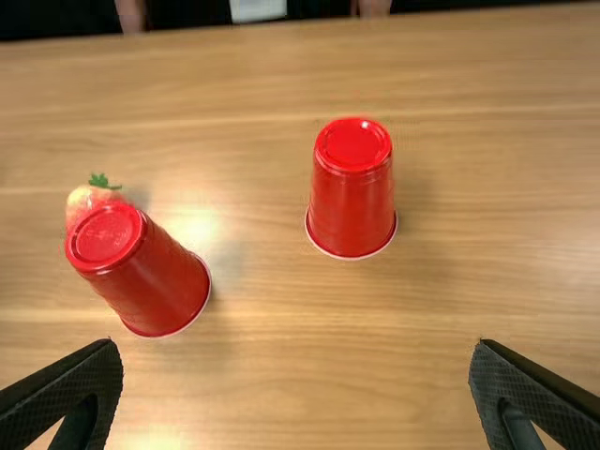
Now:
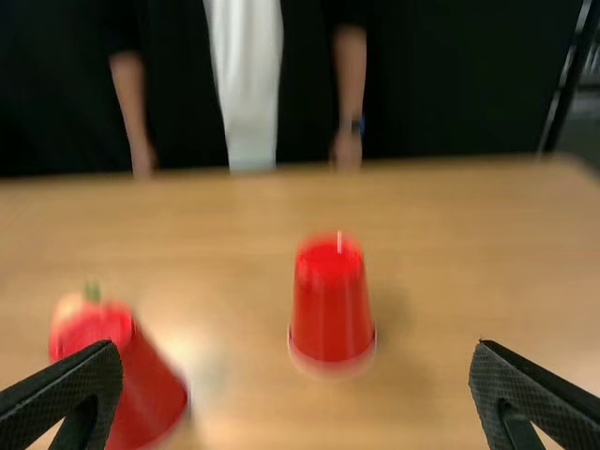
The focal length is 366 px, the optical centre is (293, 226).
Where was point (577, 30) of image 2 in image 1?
out of view
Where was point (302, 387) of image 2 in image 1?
[321, 272]
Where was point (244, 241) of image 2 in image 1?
[256, 113]
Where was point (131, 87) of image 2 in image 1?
out of view
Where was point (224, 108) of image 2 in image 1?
out of view
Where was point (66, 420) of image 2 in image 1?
on the gripper
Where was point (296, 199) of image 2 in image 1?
[314, 59]
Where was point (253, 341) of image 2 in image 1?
[271, 226]
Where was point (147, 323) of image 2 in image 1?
[162, 207]
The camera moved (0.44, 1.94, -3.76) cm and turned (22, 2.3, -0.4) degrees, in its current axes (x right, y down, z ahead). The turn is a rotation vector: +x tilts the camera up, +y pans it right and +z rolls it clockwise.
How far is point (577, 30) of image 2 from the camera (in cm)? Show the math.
In image 1: out of view, so can't triangulate
Estimated depth ~ 83.9 cm
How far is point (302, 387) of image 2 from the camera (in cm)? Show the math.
In image 1: (321, 272)
Lens distortion: small
Without the rotation = (321, 272) rotated by (-22, -2.3, 0.4) degrees = (308, 430)
Shift in y = 430 - 387 = 43 px
Pixels from centre = 430 - 226 = 204 px
Depth = (focal length * move down - pixels from centre * move ahead) / shift = (366 * 1.94 - 204 * (-3.76)) / 43 = (710.04 - (-767.04)) / 43 = 1477.08 / 43 = 34.4 cm
